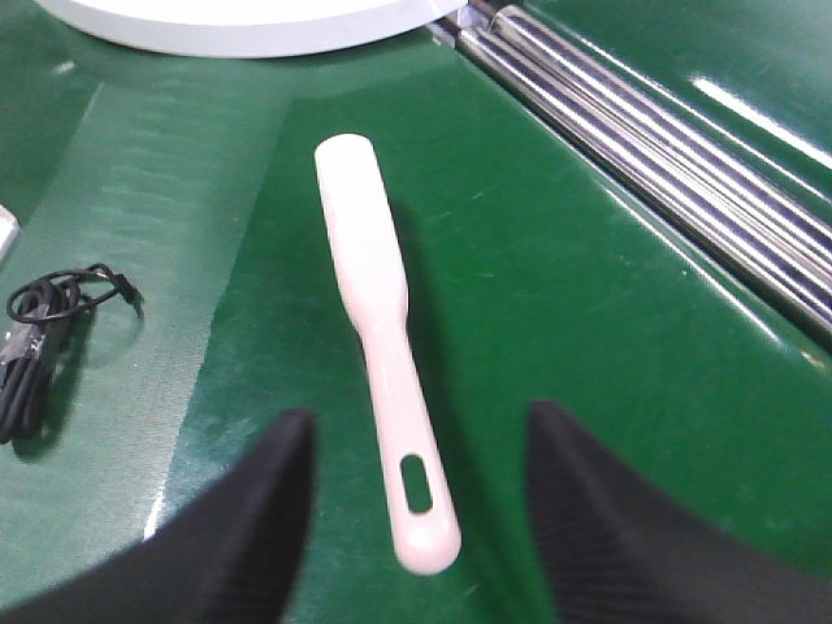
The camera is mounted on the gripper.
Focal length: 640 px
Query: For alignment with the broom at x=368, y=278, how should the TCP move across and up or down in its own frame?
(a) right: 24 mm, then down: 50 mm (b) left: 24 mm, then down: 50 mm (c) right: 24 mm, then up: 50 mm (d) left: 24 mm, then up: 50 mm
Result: (b) left: 24 mm, then down: 50 mm
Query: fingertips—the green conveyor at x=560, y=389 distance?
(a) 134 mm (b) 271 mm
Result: (b) 271 mm
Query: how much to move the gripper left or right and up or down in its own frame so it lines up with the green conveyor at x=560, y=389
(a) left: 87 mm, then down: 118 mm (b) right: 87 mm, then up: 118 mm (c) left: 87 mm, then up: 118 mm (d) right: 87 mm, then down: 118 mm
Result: (d) right: 87 mm, then down: 118 mm
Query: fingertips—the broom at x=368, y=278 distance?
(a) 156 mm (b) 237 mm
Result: (b) 237 mm
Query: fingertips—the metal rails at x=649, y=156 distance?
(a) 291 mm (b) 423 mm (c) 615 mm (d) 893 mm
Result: (b) 423 mm
